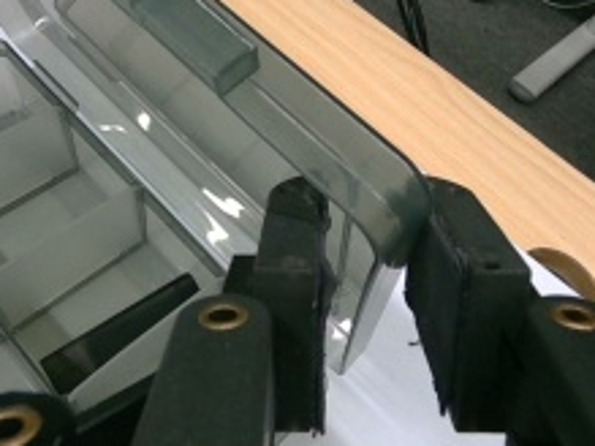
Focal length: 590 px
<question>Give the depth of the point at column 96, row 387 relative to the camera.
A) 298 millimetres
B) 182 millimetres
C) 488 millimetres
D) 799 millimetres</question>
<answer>B)</answer>
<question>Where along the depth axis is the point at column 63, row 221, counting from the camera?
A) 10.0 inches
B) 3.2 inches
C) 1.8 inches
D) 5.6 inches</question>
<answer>A)</answer>
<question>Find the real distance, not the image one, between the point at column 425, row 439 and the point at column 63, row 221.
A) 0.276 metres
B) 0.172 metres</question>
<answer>B)</answer>
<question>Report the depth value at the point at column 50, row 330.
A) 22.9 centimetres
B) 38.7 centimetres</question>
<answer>A)</answer>
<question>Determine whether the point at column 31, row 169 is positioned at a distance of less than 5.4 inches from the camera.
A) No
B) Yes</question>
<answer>A)</answer>
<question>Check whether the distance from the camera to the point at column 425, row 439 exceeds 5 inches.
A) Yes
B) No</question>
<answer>A)</answer>
